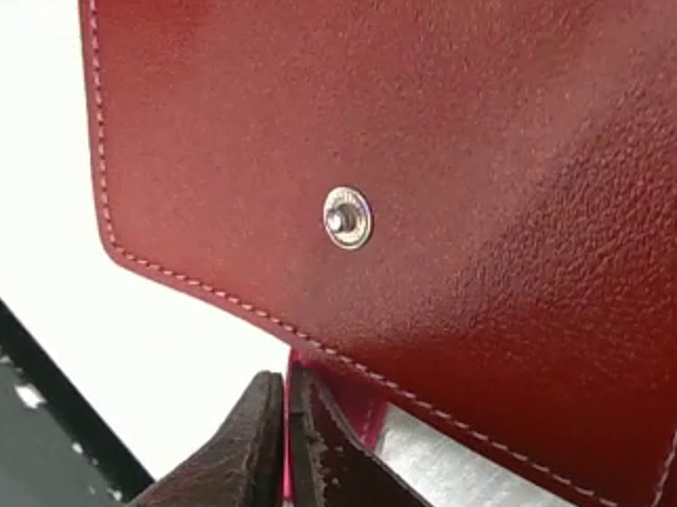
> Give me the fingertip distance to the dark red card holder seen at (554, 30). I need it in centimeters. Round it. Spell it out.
Eight centimetres.
